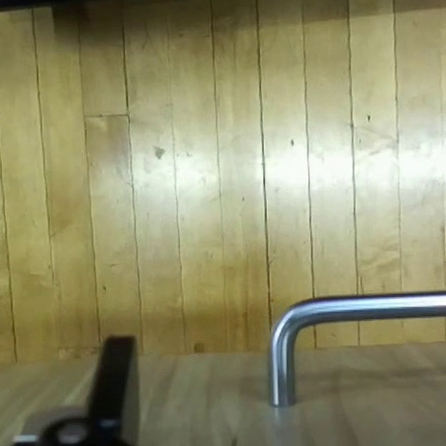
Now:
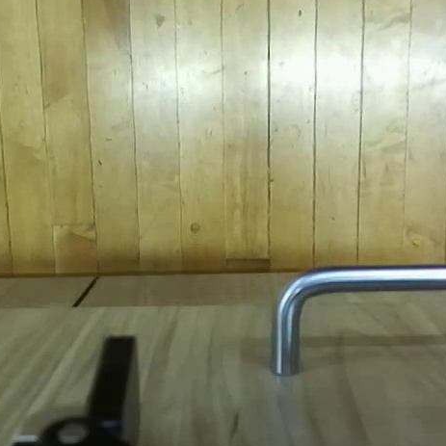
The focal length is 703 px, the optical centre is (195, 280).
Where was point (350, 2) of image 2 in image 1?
[339, 131]
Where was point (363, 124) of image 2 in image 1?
[358, 244]
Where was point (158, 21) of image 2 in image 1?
[158, 154]
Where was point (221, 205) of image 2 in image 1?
[223, 325]
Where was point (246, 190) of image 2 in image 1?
[247, 309]
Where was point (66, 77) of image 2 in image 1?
[71, 208]
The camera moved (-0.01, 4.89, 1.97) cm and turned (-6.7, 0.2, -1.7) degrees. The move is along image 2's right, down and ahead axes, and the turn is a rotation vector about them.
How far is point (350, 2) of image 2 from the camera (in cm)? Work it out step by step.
In image 1: (339, 131)
Lens distortion: small
With the camera's turn undone = (339, 131) rotated by (6.7, -0.2, 1.7) degrees = (347, 47)
Parallax in y = 47 - 2 = 45 px
Pixels from centre = 47 - 280 = -233 px
Depth = (focal length * move down - pixels from centre * move ahead) / parallax = (703 * 4.89 - (-233) * 1.97) / 45 = (3437.67 - (-459.01)) / 45 = 3896.68 / 45 = 86.6 cm
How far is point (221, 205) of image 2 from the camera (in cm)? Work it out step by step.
In image 1: (223, 325)
Lens distortion: small
With the camera's turn undone = (223, 325) rotated by (6.7, -0.2, 1.7) degrees = (220, 243)
Parallax in y = 243 - 205 = 38 px
Pixels from centre = 243 - 280 = -37 px
Depth = (focal length * move down - pixels from centre * move ahead) / parallax = (703 * 4.89 - (-37) * 1.97) / 38 = (3437.67 - (-72.89)) / 38 = 3510.56 / 38 = 92.4 cm
